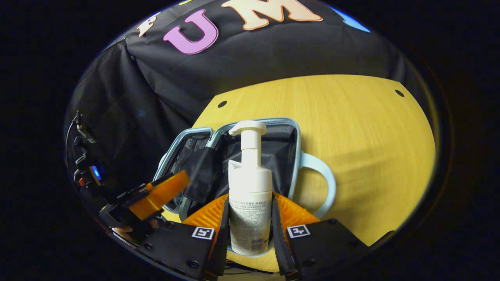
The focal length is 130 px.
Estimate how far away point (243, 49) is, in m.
0.410
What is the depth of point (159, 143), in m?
0.783
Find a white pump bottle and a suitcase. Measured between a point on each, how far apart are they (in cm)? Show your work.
White pump bottle: at (250, 195), depth ≈ 10.9 cm
Suitcase: at (297, 155), depth ≈ 19.8 cm
Difference across the image ≈ 8.5 cm
Depth difference = 19.8 − 10.9 = 8.9 cm
Distance = √(difference across the image² + depth difference²) = √(8.5² + 8.9²) = 12.3 cm
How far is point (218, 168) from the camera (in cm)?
32.2
